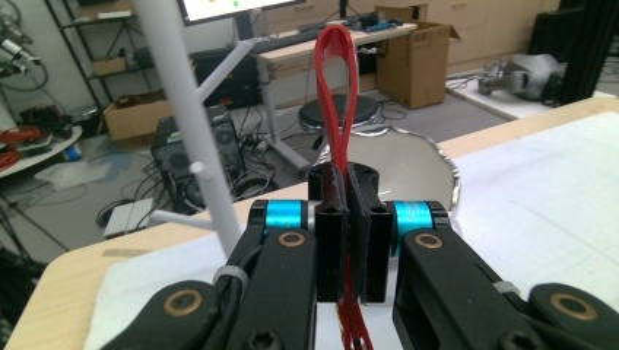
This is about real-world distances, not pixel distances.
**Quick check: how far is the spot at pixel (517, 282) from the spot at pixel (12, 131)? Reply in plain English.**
About 292.6 centimeters.

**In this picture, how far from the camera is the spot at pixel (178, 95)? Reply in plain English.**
Approximately 20.2 centimeters.

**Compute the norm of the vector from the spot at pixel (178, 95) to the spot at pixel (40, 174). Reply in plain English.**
~266.5 centimeters

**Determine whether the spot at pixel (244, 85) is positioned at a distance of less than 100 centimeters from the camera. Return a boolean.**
False

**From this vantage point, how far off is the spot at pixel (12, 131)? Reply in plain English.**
Depth: 214.9 centimeters.

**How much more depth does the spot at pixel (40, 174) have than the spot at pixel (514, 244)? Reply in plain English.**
186.3 centimeters farther.

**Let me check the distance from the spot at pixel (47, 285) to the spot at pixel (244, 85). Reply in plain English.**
I get 241.6 centimeters.

